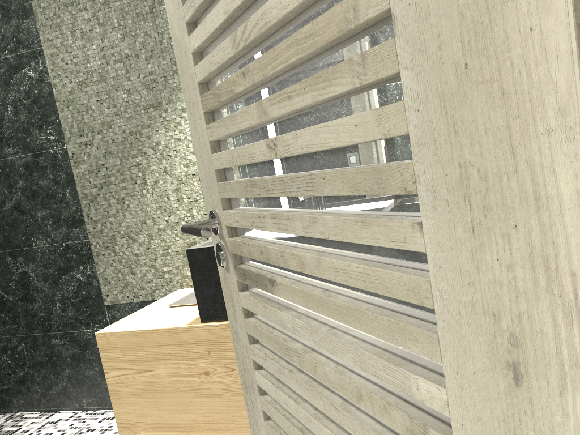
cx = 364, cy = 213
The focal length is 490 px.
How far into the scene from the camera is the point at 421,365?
63 cm

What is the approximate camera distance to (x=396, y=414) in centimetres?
67

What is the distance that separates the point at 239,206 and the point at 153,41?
1936 mm

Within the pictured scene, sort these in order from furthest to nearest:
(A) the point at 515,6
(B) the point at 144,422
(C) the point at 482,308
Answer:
1. (B) the point at 144,422
2. (C) the point at 482,308
3. (A) the point at 515,6

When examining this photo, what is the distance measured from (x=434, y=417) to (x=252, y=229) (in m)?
0.54

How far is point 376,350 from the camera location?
708mm

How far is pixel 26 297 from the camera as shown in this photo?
10.1ft

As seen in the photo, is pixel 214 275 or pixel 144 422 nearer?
pixel 214 275

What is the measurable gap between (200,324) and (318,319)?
1.39 metres

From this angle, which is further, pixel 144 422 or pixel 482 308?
pixel 144 422

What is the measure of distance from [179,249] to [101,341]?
0.69m

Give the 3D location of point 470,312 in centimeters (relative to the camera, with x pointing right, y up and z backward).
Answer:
(11, -10, -50)

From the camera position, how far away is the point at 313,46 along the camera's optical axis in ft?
2.16

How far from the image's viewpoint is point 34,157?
2.91 meters

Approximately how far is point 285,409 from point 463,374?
2.31 ft

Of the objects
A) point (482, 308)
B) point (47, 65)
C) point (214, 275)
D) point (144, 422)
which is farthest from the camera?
point (47, 65)

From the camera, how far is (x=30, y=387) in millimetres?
3201

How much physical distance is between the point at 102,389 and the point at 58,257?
0.86 meters

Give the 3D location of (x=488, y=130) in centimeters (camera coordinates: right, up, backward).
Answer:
(11, 7, -44)

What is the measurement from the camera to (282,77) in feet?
2.62

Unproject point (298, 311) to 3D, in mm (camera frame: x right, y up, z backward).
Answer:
(-126, -186, -943)

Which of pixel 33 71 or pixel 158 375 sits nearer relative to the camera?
pixel 158 375

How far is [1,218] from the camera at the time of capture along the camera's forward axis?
3.04 meters
